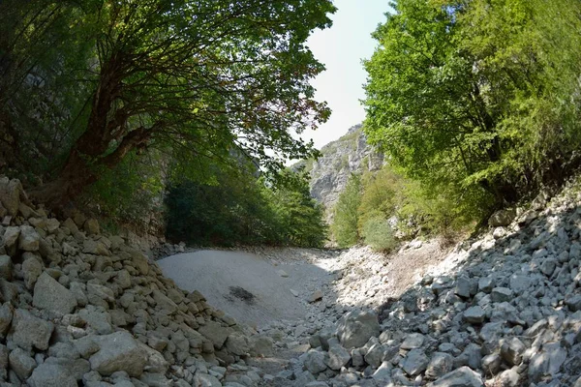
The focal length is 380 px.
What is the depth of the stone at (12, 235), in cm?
443.0
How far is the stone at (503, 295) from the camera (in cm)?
486.3
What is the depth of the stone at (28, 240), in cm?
457.8
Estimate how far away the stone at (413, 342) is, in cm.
478.1
